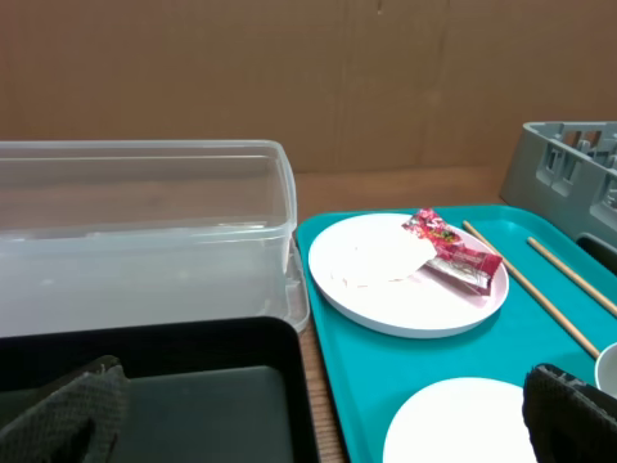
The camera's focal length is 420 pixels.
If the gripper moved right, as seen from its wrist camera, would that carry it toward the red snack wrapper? yes
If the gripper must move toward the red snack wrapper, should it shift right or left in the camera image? right
